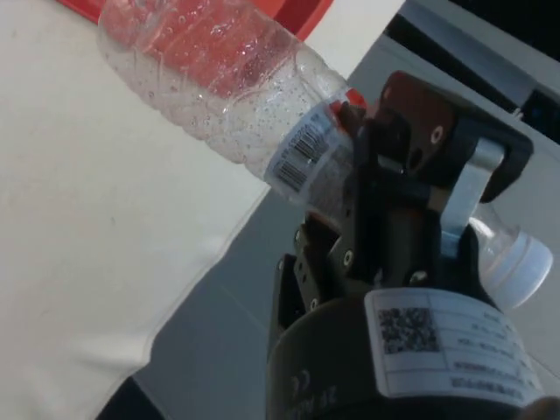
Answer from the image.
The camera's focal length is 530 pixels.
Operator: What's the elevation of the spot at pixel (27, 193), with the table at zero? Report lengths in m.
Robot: 0.000
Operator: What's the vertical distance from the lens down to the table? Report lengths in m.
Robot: 0.345
